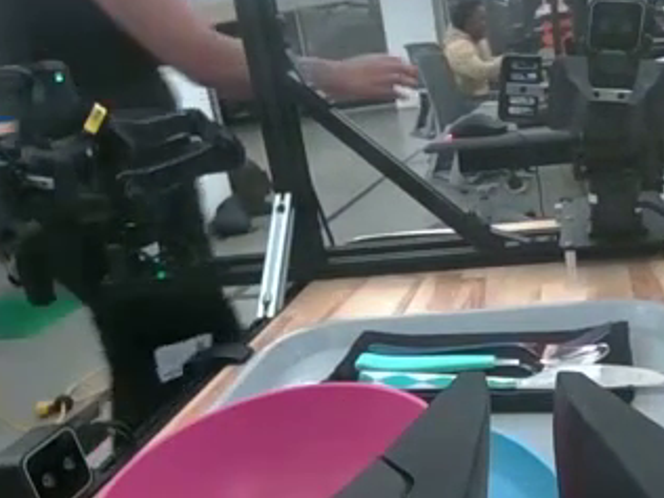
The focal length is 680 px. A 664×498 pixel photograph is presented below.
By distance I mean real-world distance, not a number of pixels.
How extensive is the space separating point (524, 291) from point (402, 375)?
0.22 meters

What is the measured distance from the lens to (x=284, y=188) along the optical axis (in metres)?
0.81

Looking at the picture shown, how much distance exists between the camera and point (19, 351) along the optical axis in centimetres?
319.6

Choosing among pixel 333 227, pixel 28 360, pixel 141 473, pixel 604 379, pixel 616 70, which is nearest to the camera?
pixel 141 473

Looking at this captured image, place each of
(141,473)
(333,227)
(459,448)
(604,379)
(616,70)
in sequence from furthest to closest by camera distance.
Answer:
(333,227), (616,70), (604,379), (141,473), (459,448)

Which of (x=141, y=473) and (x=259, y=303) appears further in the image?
(x=259, y=303)

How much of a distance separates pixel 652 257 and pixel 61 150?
25.44 inches

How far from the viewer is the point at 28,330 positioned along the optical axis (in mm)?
3466

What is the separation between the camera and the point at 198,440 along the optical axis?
0.35 meters

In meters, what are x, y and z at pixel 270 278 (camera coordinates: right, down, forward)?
(-0.064, 0.033, 0.766)

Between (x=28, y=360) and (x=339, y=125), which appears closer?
(x=339, y=125)

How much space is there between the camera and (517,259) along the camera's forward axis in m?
0.75

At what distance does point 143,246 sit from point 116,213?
54 mm

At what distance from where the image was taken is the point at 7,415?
2.59m

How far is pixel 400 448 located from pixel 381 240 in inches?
30.14

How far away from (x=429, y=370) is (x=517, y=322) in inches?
3.98

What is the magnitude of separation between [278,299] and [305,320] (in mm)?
59

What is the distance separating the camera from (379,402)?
0.35m

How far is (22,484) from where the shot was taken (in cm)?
43.3

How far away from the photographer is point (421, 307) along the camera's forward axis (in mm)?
680

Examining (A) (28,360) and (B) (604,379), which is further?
(A) (28,360)

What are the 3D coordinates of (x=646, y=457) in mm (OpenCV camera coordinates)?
(34, 23, 69)

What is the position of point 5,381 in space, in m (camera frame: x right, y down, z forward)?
(-1.259, 0.525, 2.905)
